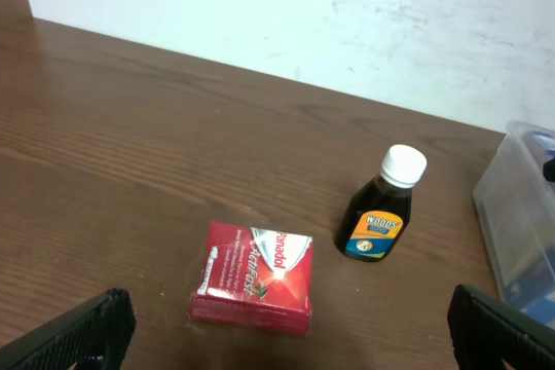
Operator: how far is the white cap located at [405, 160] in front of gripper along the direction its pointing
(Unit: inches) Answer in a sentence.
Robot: In the gripper's forward direction, the gap from the tips to the white cap located at [405, 160] measures 6.4 in.
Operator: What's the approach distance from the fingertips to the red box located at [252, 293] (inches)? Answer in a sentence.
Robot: For the fingertips to be even with the red box located at [252, 293], the arm must advance 4.1 in.
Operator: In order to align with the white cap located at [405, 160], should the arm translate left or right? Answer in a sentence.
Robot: To reach the white cap located at [405, 160], the hand has to go right.
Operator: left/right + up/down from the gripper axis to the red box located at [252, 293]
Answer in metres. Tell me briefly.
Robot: Shift 0.021 m left and 0.096 m down.
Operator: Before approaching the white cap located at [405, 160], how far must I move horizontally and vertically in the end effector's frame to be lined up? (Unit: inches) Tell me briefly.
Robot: Move the gripper 3.6 in right and 0.8 in down.
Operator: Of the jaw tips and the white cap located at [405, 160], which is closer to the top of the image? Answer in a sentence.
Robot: The white cap located at [405, 160] is closer to the top edge than the jaw tips.
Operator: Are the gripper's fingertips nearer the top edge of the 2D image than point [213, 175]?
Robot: No.
